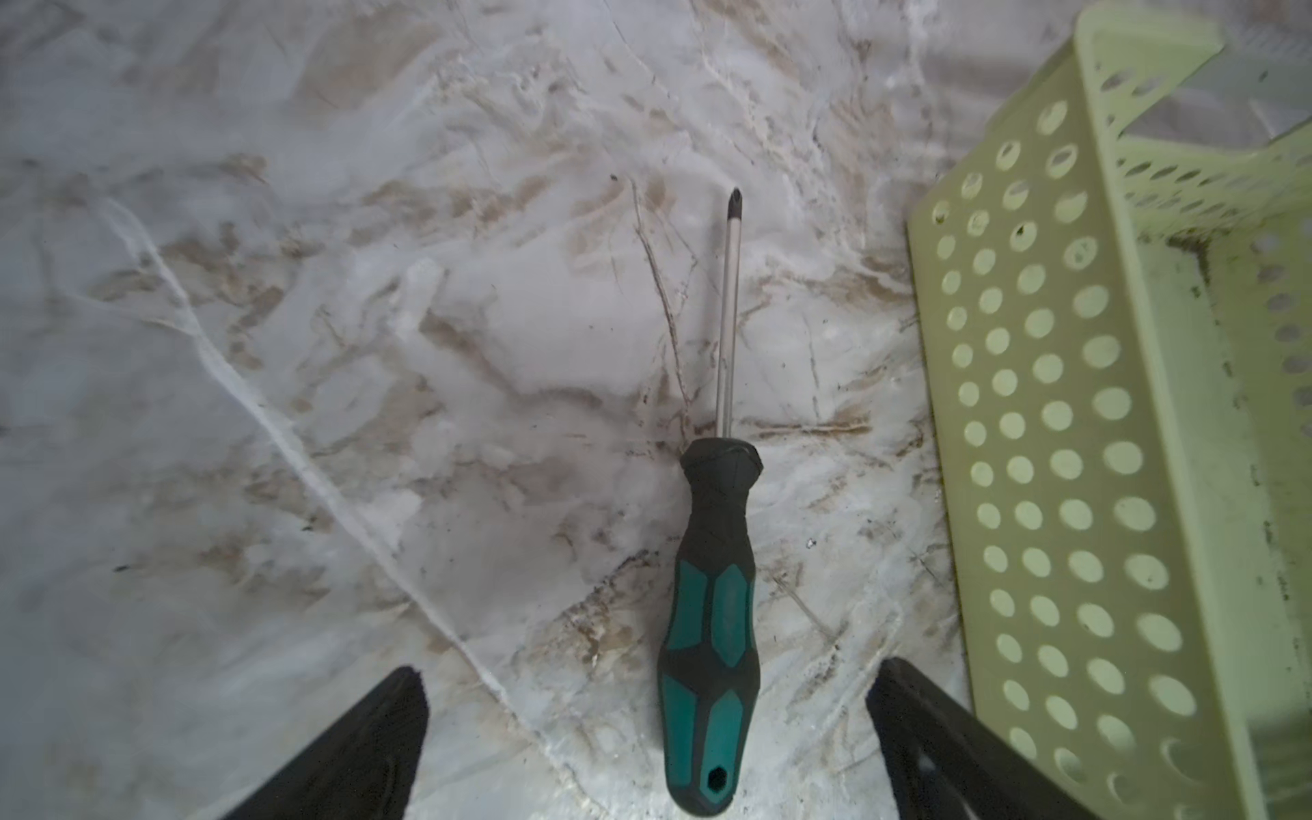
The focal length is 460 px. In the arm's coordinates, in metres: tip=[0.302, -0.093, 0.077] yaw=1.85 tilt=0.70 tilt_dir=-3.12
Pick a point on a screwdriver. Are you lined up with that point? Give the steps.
Screwdriver: pixel (708, 667)
Where the gripper would land, going straight down: (603, 624)
Gap right in the image: about 0.028 m
Gap up in the image: about -0.007 m
Image right, in the arm's axes = (cos(yaw), sin(yaw)) = (cos(1.85), sin(1.85)) = (-0.276, 0.961)
Image up, in the arm's axes = (-sin(yaw), cos(yaw)) = (-0.961, -0.276)
Move = gap right * image right + gap up * image up = 0.028 * (-0.276, 0.961) + (-0.007) * (-0.961, -0.276) = (-0.001, 0.029) m
Target = tip + move = (0.302, -0.093) + (-0.001, 0.029) = (0.301, -0.064) m
Length of the move = sqrt((-0.001)^2 + 0.029^2) = 0.029 m
Lined up (within 0.02 m)? 0.029 >= 0.02, so no
